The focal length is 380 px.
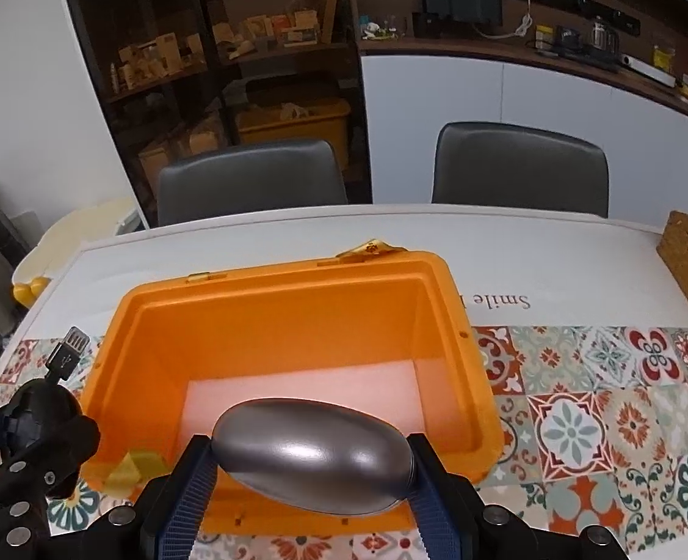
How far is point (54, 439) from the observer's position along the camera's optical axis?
101 millimetres

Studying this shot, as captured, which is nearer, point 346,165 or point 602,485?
point 602,485

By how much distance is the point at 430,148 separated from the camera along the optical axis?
1.04 m

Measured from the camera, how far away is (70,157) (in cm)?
139.2

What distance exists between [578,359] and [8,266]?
2.31 metres

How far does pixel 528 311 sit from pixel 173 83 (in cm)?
136.5

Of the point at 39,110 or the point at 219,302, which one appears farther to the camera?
the point at 39,110

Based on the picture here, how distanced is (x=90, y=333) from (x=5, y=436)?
440 mm

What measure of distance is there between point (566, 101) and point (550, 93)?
6.2 cm

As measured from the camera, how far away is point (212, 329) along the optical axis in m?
0.34

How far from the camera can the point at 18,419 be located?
0.375 ft

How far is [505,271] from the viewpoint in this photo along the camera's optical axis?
52.3cm

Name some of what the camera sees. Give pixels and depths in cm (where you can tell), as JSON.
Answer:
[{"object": "smooth grey egg-shaped case", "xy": [311, 457], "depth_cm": 8.4}, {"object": "pale foam floor", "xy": [302, 394]}]

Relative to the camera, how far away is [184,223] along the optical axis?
712mm

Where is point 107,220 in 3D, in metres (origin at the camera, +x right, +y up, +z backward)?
(-0.983, 0.293, -1.365)

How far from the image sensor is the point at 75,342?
0.490 ft

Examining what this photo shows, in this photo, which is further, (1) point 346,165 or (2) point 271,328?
(1) point 346,165

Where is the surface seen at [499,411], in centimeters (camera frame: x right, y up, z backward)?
(16.6, -13.0, -35.3)
